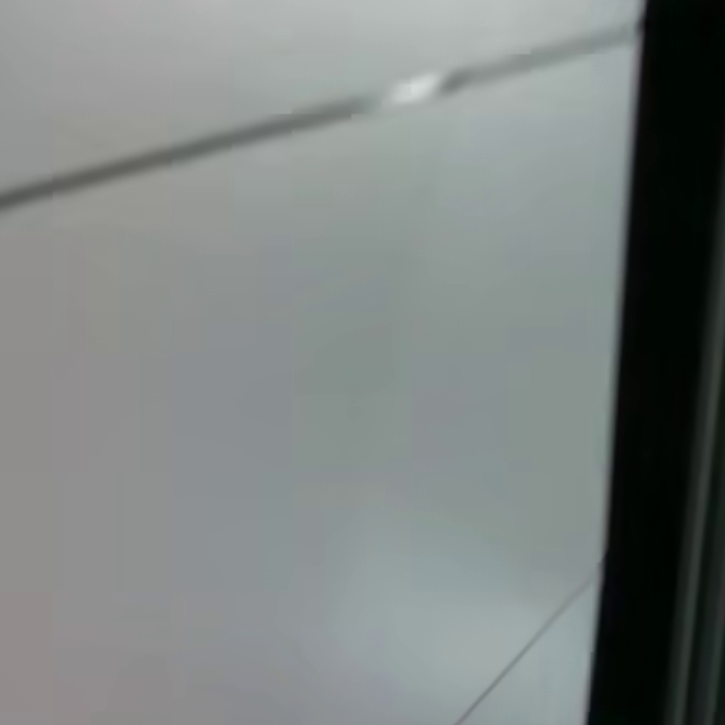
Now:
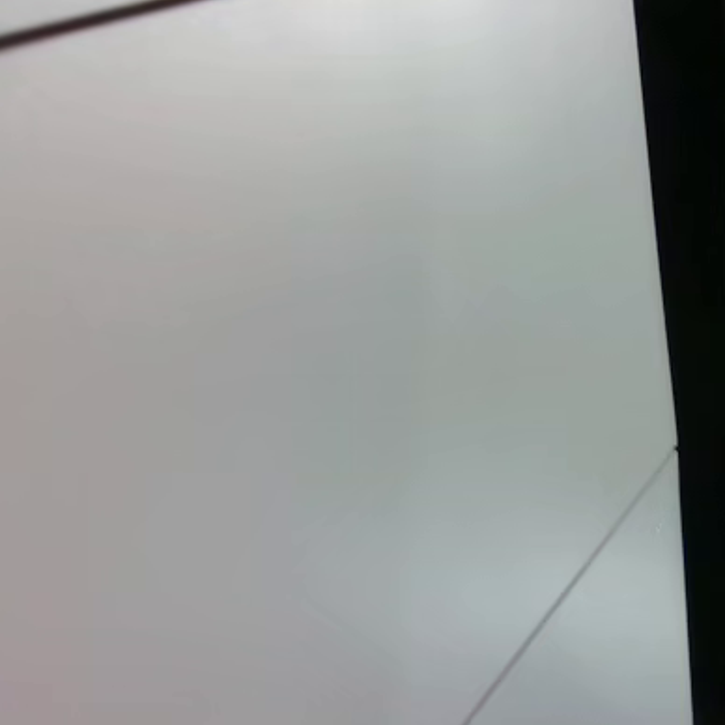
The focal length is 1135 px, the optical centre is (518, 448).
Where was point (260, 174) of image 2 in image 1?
[198, 366]
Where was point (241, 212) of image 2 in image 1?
[173, 401]
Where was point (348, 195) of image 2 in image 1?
[283, 378]
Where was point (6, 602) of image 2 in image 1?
out of view
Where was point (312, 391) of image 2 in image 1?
[216, 564]
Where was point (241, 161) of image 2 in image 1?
[181, 355]
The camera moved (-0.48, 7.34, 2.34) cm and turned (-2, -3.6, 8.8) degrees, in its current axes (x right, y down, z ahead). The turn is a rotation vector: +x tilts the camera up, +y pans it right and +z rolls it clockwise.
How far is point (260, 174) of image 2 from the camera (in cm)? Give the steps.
In image 1: (198, 366)
Lens distortion: small
Corrected for the turn = (198, 366) rotated by (2, 3.6, -8.8) degrees = (261, 372)
Shift in y = 372 - 174 = 198 px
Pixels from centre = 372 - 448 = -76 px
Depth = (focal length · move down - pixels from centre · move ahead) / shift = (1135 · 7.34 - (-76) · 2.34) / 198 = (8330.9 - (-177.84)) / 198 = 8508.74 / 198 = 43.0 cm
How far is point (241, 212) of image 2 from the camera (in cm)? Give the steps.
In image 1: (173, 401)
Lens distortion: small
Corrected for the turn = (173, 401) rotated by (2, 3.6, -8.8) degrees = (243, 410)
Shift in y = 410 - 212 = 198 px
Pixels from centre = 410 - 448 = -38 px
Depth = (focal length · move down - pixels from centre · move ahead) / shift = (1135 · 7.34 - (-38) · 2.34) / 198 = (8330.9 - (-88.92)) / 198 = 8419.82 / 198 = 42.5 cm
